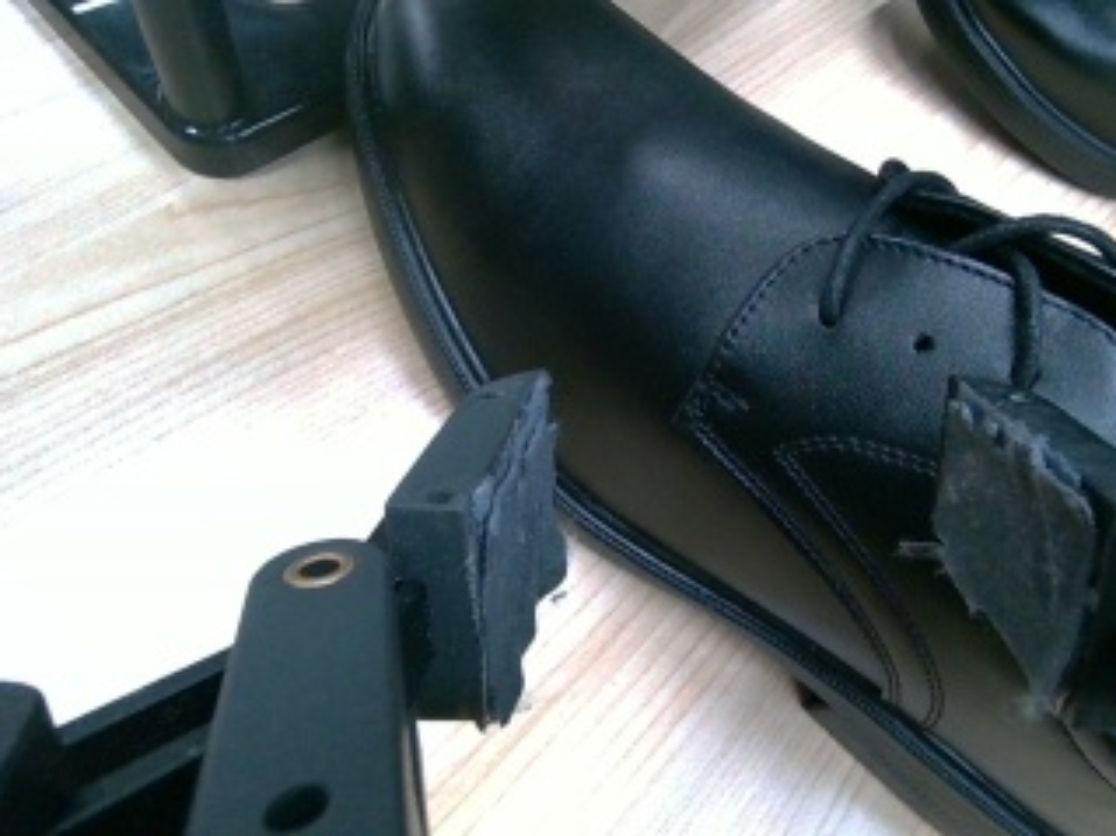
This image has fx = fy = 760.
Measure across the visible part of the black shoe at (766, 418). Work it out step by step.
True span ~ 10.2 cm
Endpoints: (642, 566), (956, 195)
Span in the image = sqrt((956 - 642)**2 + (566 - 195)**2) = 486 px
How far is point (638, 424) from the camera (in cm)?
15.5
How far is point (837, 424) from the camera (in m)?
0.134
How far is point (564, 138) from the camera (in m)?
0.162
